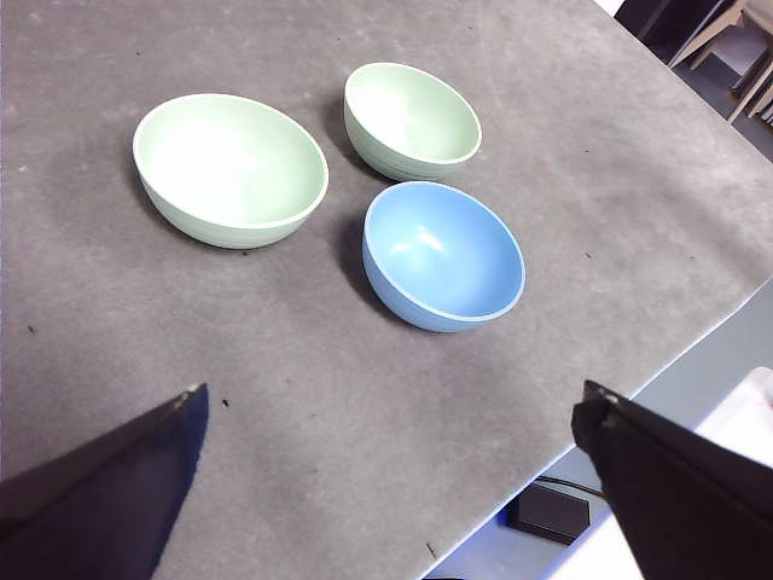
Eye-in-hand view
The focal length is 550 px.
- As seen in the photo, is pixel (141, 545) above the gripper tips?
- no
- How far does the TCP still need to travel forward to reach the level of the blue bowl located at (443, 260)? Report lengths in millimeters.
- 353 millimetres
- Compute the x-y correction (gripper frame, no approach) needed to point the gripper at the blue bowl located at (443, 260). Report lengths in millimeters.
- 43 millimetres to the right, then 74 millimetres down
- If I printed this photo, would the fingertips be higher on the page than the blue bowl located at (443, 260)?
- no
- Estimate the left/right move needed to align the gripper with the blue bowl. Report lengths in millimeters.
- 43 millimetres to the right
